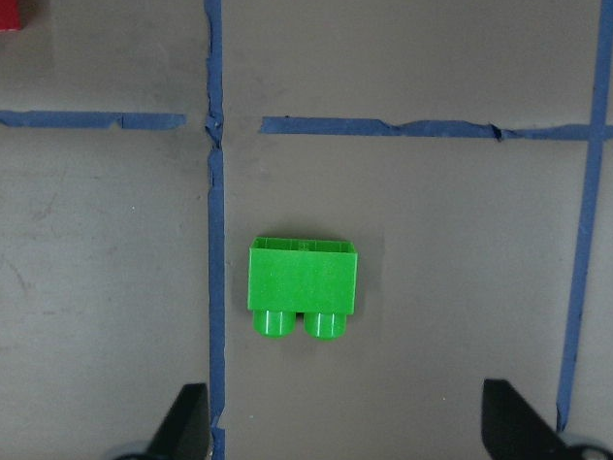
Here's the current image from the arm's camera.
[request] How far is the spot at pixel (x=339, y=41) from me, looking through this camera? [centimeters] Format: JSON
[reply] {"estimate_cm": 26.9}
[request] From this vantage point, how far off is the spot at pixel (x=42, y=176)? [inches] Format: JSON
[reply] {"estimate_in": 11.0}
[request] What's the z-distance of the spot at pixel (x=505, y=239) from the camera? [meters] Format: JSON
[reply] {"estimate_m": 0.292}
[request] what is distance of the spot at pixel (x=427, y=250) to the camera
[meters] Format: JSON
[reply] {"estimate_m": 0.293}
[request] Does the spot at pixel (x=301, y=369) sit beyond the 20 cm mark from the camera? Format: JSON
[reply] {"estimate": true}
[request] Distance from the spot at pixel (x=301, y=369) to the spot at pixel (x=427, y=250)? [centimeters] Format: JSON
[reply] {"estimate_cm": 11.6}
